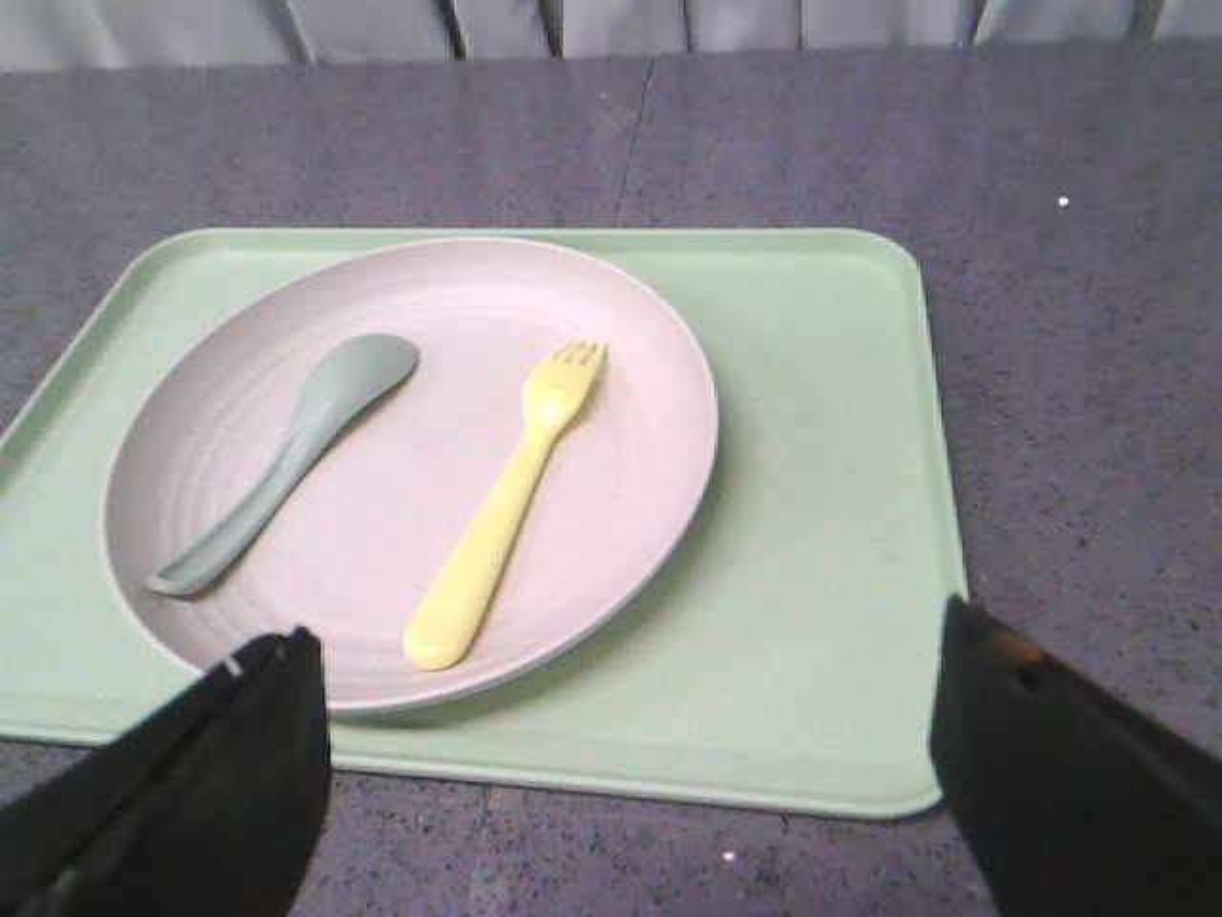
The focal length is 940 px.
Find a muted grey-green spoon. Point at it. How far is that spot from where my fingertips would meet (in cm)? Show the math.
Where the fingertips would meet: pixel (629, 694), depth ≈ 11.7 cm
Muted grey-green spoon: pixel (367, 363), depth ≈ 39.5 cm
Ahead = object depth - fingertip depth = 39.5 - 11.7 = 27.8 cm
Right of the fingertips ≈ -10.3 cm
Down from the fingertips ≈ -6.2 cm
Straight-line distance = √(ahead² + right² + down²) = √(27.8² + (-10.3)² + (-6.2)²) = 30.3 cm
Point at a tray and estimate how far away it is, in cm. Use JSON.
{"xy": [760, 679], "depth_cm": 30.2}
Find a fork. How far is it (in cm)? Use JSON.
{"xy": [440, 635], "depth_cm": 31.4}
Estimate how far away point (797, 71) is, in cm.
56.4
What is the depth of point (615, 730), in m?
0.295
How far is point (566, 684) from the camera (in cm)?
30.7
